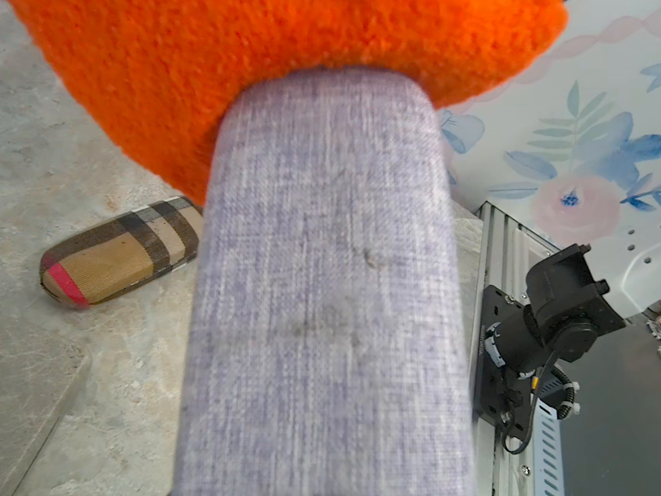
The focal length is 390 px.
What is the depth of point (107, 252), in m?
0.317
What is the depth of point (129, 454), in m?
0.278
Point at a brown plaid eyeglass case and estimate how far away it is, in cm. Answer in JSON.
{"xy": [138, 246], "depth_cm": 33.0}
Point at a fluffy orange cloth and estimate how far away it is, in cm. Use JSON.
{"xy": [168, 13], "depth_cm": 8.4}
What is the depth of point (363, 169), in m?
0.086
